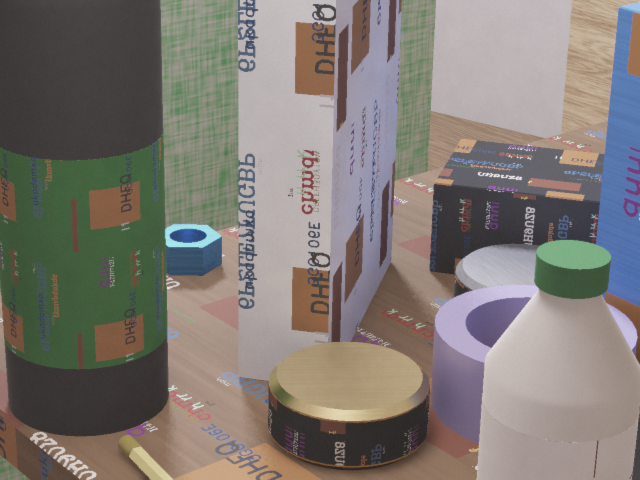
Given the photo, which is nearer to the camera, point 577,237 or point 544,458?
point 544,458

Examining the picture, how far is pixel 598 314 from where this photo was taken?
625mm

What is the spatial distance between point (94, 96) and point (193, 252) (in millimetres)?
270

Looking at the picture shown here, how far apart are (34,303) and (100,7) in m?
0.160

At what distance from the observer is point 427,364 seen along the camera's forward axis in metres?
0.903

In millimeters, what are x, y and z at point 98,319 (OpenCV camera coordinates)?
(-114, 41, 795)

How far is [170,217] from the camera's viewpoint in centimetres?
143.2

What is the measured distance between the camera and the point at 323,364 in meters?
0.825

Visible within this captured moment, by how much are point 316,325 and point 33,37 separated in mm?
231

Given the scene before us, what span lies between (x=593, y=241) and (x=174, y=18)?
0.522m

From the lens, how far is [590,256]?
62.6 centimetres

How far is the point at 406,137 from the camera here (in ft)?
5.248

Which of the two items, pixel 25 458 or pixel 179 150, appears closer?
pixel 25 458

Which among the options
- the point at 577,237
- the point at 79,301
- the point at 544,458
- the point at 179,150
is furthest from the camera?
the point at 179,150

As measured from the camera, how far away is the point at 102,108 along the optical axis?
75.4cm

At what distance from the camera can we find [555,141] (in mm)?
1277

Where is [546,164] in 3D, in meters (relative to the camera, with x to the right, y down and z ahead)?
(0.152, -0.051, 1.039)
